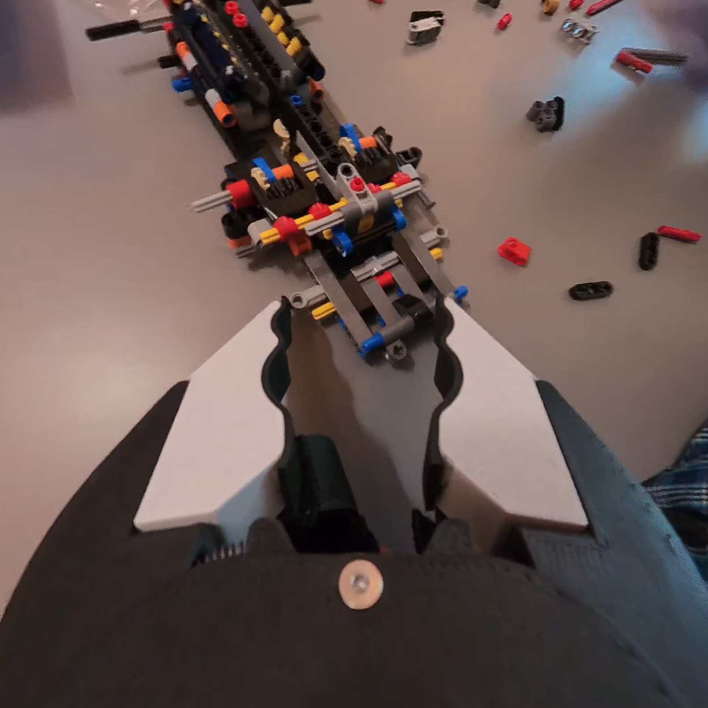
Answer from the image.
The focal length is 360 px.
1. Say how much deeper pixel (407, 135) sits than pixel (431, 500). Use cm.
11.3 cm
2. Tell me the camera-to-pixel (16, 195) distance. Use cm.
15.8 cm
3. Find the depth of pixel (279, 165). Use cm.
16.0 cm
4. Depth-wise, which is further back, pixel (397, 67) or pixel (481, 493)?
pixel (397, 67)
